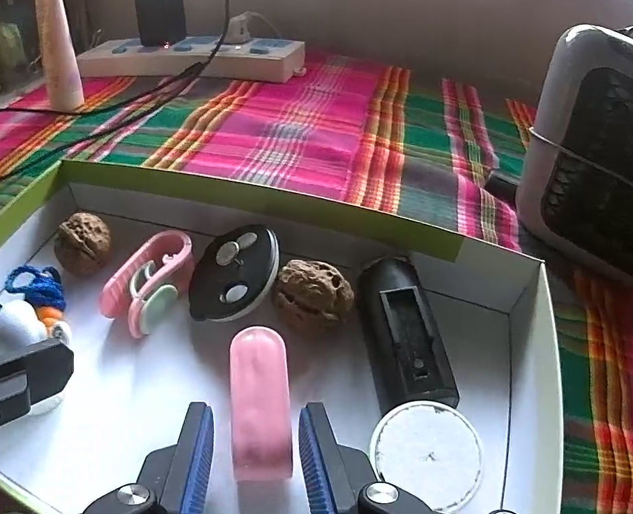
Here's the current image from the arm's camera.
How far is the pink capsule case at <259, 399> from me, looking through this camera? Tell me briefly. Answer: It's roughly 11.5cm from the lens.
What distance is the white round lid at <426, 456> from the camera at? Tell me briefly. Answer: Somewhere near 9.8cm.
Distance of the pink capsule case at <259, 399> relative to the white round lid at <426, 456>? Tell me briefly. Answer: 5.1cm or so.
